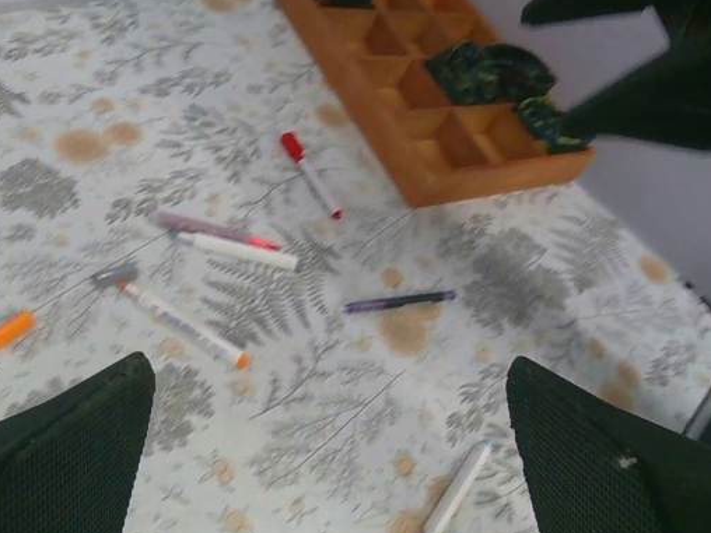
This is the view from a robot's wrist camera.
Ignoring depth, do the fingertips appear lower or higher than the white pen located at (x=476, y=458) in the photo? Higher
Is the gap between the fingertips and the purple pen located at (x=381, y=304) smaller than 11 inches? No
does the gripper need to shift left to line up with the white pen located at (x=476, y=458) No
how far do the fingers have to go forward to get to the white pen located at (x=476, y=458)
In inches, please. 4.6
